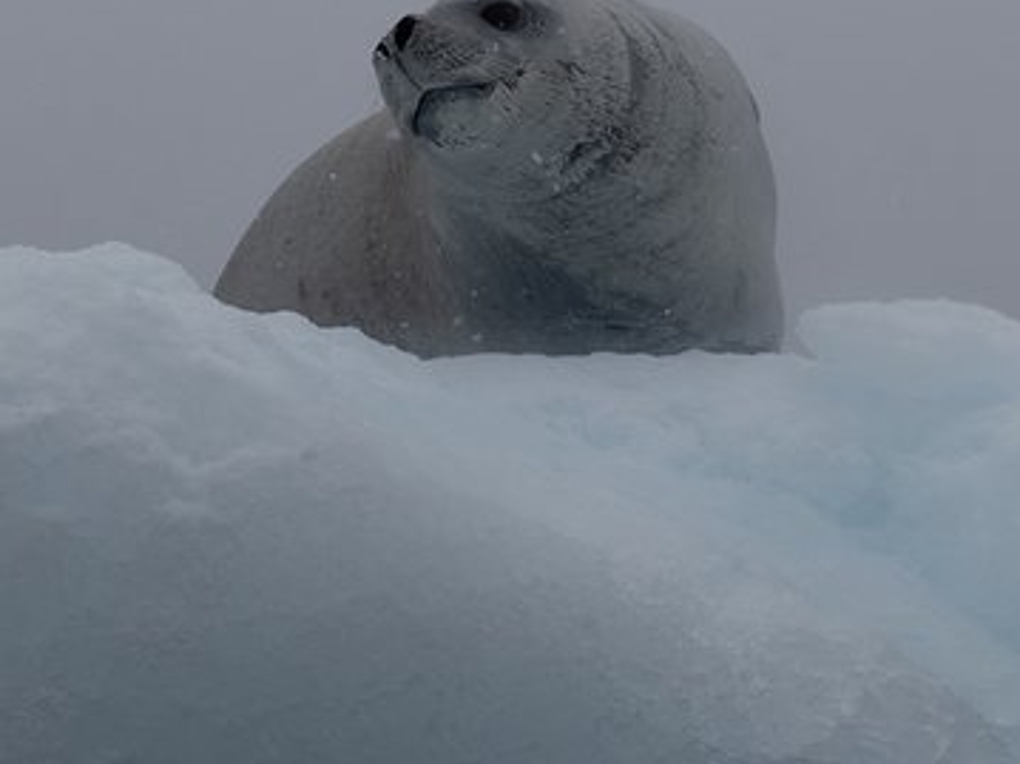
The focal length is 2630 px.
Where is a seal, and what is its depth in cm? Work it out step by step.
Pixel: (532, 191)
Endpoints: (248, 231), (765, 163)
Size in pixels = sqrt((765 - 248)**2 + (231 - 163)**2) = 521 px
Actual size ~ 75.0 cm
Depth = focal length * actual size / size in pixels = 2630 * 75.0 / 521 = 378.6 cm
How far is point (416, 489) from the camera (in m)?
2.422
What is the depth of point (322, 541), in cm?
238.2
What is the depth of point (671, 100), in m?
3.766
